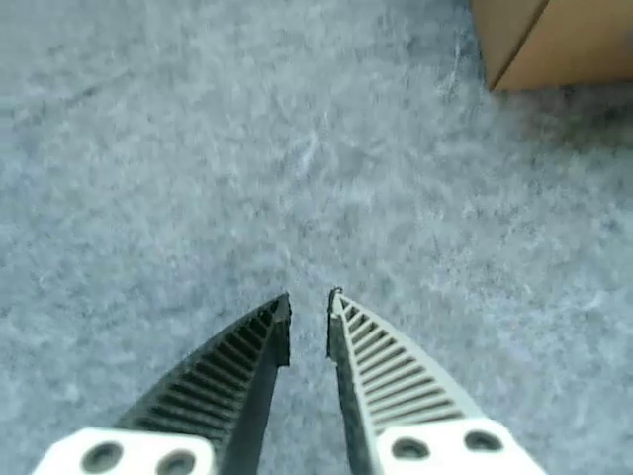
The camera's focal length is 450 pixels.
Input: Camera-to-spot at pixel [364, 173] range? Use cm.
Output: 15.8 cm
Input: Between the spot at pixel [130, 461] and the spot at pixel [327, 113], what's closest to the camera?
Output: The spot at pixel [130, 461]
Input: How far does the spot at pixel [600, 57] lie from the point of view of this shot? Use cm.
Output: 14.7 cm
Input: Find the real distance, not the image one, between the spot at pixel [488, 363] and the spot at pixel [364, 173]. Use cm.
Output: 7.4 cm
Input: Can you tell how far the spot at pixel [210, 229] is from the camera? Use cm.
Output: 15.7 cm
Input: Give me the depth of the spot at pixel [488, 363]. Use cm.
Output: 14.0 cm
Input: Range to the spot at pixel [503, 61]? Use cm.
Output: 14.9 cm
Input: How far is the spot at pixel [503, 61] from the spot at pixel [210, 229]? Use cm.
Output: 11.4 cm
